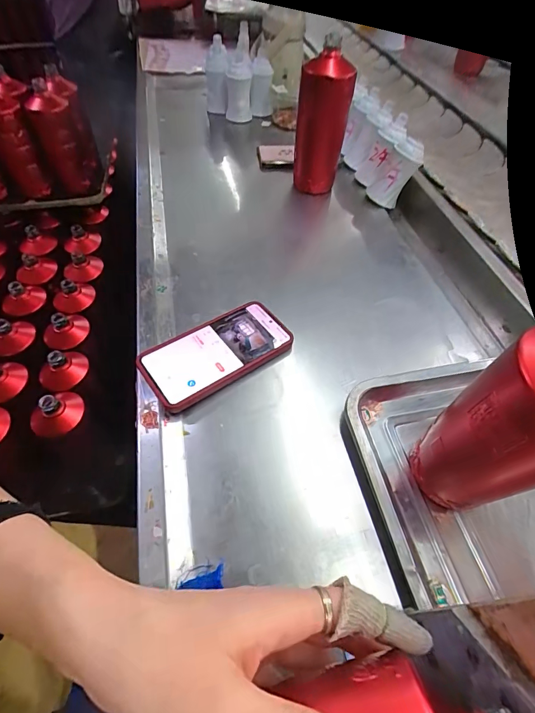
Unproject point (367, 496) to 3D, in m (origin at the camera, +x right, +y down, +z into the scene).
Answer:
(0.091, 0.127, 0.334)

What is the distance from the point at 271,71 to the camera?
882mm

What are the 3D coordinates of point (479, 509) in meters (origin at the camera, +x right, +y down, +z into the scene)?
(0.198, 0.142, 0.343)

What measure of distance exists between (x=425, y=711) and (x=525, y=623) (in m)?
0.062

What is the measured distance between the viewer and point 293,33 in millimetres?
833

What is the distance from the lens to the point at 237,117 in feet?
2.911

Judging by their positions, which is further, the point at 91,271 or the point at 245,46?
the point at 245,46

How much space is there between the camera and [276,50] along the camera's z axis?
2.750 feet

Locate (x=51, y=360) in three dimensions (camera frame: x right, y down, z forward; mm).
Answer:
(-349, 6, 595)

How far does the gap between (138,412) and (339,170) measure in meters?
0.642

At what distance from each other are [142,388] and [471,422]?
31.2 cm

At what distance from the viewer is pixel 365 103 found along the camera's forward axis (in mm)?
747

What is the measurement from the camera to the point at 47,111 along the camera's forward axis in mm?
745

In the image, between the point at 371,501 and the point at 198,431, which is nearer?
the point at 371,501

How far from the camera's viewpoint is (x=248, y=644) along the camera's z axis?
0.159m

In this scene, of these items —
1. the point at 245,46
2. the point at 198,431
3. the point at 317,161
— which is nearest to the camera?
the point at 198,431

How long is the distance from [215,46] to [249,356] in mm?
915

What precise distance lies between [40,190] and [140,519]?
33.66 inches

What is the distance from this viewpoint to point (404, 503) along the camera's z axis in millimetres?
338

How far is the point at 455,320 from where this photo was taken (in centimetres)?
52.9

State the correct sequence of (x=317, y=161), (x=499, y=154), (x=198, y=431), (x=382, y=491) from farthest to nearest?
(x=499, y=154)
(x=317, y=161)
(x=198, y=431)
(x=382, y=491)

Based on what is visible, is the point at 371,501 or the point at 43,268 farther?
the point at 43,268

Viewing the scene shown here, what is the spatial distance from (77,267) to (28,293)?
10.4cm
